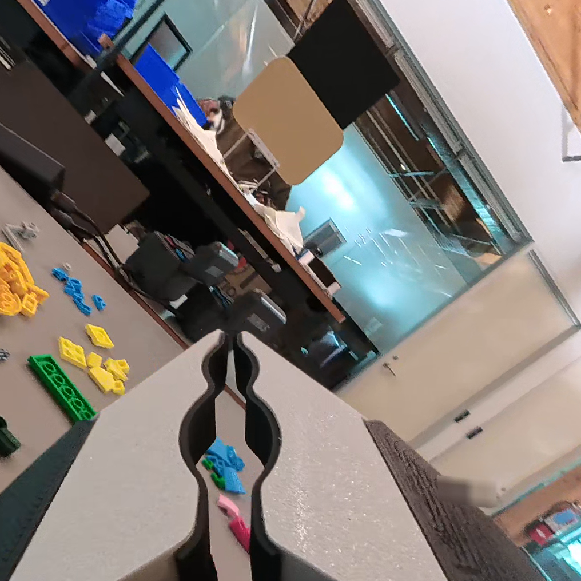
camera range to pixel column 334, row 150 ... 166 centimeters
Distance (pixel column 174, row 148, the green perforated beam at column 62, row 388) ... 159 centimeters
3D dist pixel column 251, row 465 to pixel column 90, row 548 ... 32 centimeters
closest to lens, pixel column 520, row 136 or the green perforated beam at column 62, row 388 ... the green perforated beam at column 62, row 388
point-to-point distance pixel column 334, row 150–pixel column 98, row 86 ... 81 centimeters
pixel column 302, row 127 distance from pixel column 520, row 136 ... 296 centimeters
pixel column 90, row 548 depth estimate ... 6 centimeters
